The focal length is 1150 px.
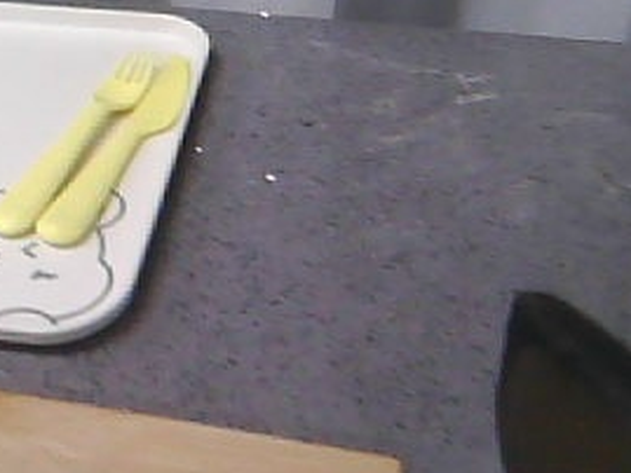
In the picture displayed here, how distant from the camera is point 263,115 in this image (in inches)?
23.43

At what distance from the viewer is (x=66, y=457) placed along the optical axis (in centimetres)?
39.1

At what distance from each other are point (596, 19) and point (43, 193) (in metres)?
0.359

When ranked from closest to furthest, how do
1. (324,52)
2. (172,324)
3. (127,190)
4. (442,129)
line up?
(172,324)
(127,190)
(442,129)
(324,52)

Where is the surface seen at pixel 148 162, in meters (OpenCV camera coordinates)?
(-0.079, -0.035, 0.549)

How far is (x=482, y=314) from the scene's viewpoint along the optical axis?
0.488 meters

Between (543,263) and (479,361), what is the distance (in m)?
0.070

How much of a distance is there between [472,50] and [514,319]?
1.834 ft

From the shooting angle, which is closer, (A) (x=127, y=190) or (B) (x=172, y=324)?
(B) (x=172, y=324)

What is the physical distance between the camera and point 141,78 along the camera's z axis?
59.9 cm

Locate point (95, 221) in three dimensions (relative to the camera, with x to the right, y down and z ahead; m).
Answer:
(-0.098, -0.006, 0.512)

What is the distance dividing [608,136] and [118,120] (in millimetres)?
244

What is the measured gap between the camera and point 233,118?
1.941 ft

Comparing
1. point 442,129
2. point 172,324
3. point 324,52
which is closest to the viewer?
point 172,324

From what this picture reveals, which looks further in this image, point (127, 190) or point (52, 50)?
point (52, 50)

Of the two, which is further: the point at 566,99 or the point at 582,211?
the point at 566,99

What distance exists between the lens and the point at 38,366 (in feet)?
1.465

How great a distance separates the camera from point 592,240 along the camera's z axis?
53.1 cm

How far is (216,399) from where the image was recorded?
441 mm

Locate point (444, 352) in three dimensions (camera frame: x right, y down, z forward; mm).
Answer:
(49, 44, 469)

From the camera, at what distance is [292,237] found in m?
0.520

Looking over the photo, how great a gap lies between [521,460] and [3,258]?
401 mm

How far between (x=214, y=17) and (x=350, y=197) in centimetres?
18.9
